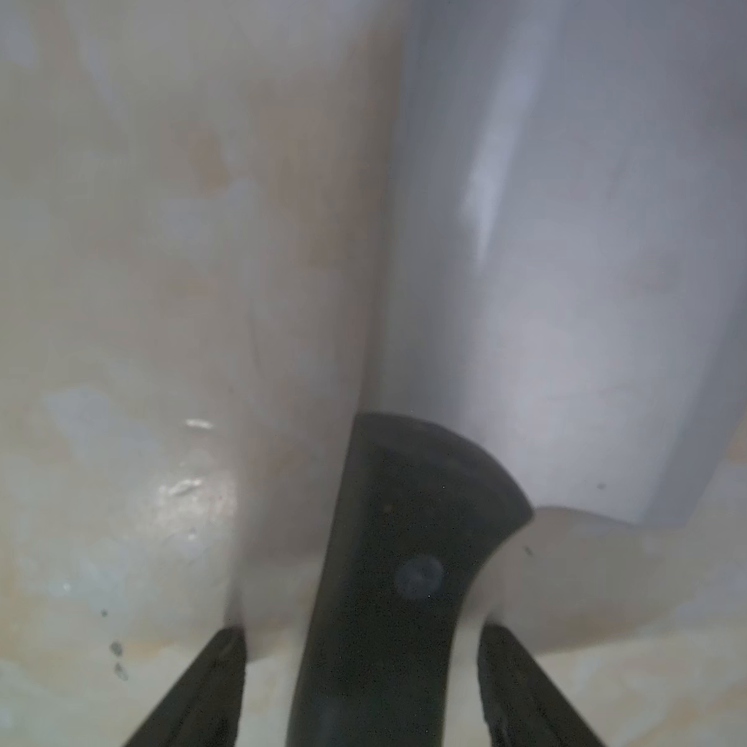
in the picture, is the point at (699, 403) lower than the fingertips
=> no
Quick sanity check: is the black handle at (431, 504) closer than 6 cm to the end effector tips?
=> yes
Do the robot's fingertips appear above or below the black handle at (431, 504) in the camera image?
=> below
